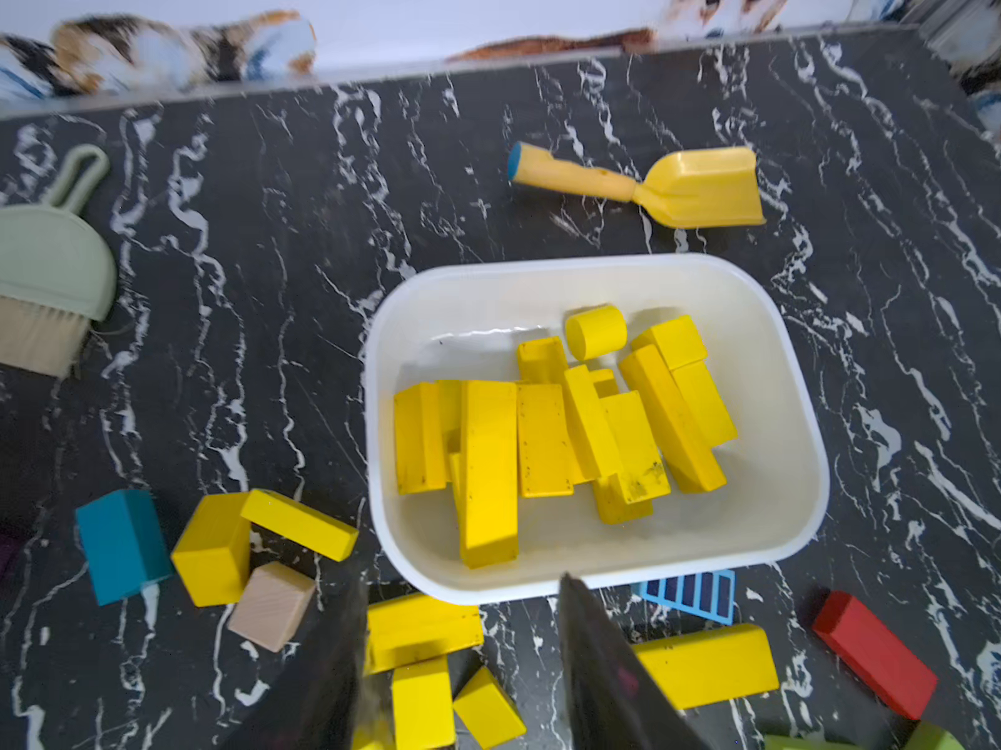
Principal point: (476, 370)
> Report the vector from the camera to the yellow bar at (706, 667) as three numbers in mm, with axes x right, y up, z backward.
[137, -162, -239]
